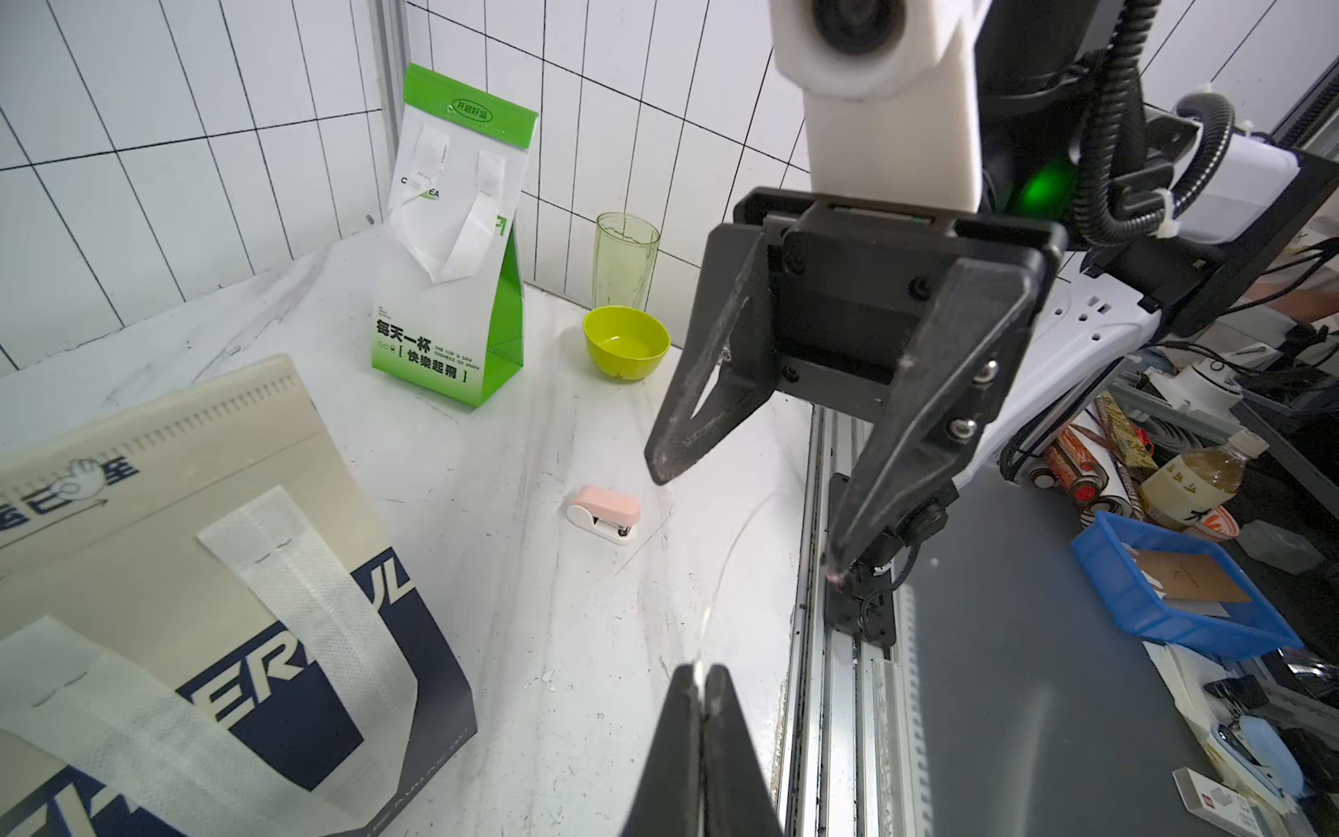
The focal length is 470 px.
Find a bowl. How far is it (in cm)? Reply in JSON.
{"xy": [625, 335], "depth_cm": 65.2}
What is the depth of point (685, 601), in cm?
42.2
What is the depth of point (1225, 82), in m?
0.475
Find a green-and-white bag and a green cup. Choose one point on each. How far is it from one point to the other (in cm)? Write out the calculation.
Green-and-white bag: pixel (448, 344), depth ≈ 47.0 cm
Green cup: pixel (625, 239), depth ≈ 59.7 cm
Difference in the image plane ≈ 21.5 cm
Depth difference = 59.7 - 47.0 = 12.7 cm
Straight-line distance = sqrt(difference in the image plane^2 + depth difference^2) = sqrt(21.5^2 + 12.7^2) = 25.0 cm
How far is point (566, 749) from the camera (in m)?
0.321
